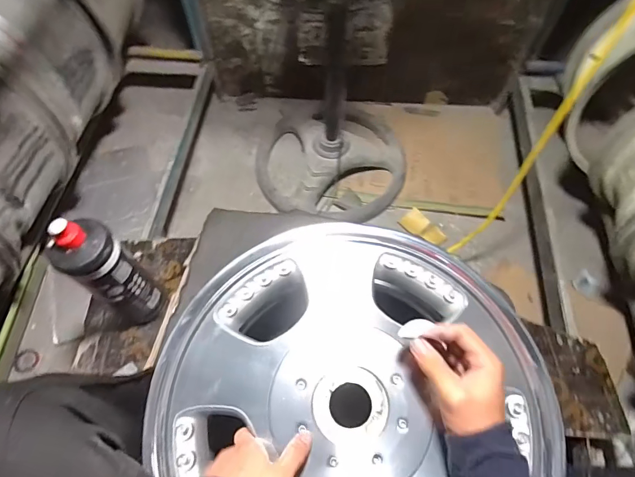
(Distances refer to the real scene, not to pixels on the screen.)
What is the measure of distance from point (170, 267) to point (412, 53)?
0.999 m

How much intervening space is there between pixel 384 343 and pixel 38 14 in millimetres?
883

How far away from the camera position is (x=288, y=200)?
101.8 centimetres

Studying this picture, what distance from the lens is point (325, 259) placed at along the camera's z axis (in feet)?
1.815

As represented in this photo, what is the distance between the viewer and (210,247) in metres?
0.754

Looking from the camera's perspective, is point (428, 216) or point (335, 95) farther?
point (428, 216)

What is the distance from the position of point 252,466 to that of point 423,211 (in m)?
0.822

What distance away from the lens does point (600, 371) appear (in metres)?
0.655

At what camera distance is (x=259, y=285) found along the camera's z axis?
53.5cm

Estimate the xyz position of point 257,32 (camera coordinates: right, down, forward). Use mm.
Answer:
(-162, -551, 1055)

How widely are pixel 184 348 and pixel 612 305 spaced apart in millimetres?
947

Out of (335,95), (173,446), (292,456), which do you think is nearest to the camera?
(292,456)

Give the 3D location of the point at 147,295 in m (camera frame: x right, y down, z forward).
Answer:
(-0.281, 0.095, 0.651)

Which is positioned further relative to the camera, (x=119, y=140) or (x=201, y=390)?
(x=119, y=140)

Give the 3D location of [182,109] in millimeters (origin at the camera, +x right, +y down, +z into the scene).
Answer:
(-438, -415, 1271)

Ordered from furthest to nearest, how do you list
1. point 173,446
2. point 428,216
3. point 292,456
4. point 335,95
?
point 428,216 > point 335,95 > point 173,446 > point 292,456

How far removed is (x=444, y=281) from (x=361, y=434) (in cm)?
21.9

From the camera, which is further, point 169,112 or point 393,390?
point 169,112

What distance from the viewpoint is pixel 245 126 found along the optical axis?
1.192 m

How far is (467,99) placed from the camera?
126.5cm

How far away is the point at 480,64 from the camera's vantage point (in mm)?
1190

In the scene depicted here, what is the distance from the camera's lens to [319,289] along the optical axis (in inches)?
21.11

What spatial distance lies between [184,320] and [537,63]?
3.658ft
